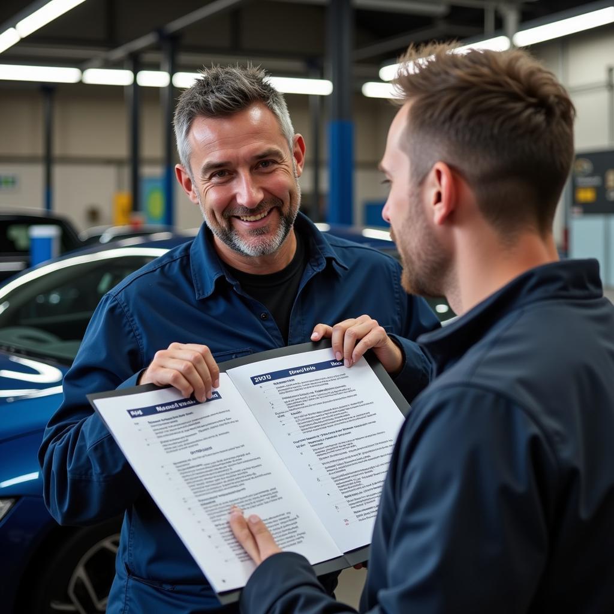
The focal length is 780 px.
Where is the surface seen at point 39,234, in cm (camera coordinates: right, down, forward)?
(-203, -55, 595)

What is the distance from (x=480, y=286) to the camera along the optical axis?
101 centimetres

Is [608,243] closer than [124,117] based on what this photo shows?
Yes

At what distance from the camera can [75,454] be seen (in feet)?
4.83

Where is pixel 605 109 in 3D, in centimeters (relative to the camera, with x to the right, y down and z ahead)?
(536, -355, 1408)

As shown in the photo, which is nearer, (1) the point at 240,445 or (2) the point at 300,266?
(1) the point at 240,445

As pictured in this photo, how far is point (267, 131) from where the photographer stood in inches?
68.4

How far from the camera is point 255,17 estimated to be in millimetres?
15953

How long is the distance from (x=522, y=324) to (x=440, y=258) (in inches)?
6.6

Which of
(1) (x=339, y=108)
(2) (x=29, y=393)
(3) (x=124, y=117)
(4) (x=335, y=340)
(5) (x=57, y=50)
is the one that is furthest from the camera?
(3) (x=124, y=117)

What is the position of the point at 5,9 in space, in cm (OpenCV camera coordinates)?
(-512, -504, 1327)

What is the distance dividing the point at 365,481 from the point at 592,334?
63cm

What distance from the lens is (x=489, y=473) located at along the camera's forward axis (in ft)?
2.73

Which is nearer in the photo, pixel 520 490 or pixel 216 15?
pixel 520 490

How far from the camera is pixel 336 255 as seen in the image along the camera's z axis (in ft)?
6.04

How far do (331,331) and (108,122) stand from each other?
19.2 metres

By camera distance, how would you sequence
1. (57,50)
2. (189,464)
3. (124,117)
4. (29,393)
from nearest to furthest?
(189,464), (29,393), (57,50), (124,117)

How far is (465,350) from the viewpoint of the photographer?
1.02 m

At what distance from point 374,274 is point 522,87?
35.2 inches

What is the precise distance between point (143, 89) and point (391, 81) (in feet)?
63.2

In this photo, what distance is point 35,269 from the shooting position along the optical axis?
11.8 feet

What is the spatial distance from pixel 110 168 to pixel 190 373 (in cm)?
1938

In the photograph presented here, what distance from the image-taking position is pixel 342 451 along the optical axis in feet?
4.81
